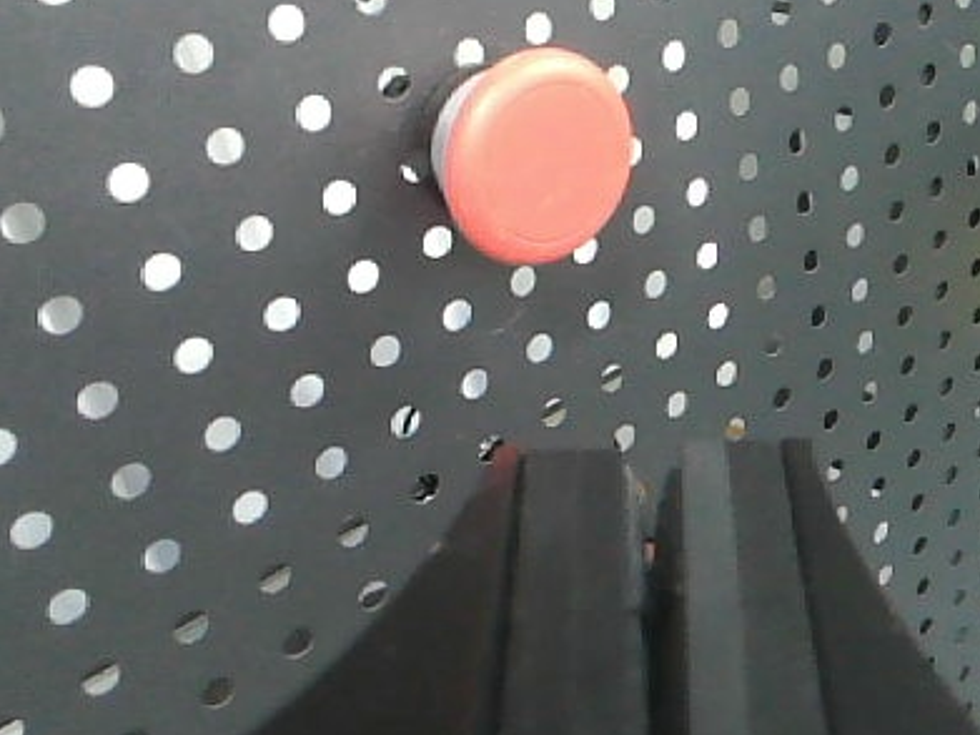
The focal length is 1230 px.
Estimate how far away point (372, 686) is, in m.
0.08
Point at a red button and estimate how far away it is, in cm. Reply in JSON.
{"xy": [535, 131], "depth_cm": 21.6}
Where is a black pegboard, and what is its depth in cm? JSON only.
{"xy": [931, 86], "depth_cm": 32.3}
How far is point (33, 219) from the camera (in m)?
0.19
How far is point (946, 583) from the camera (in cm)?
38.3
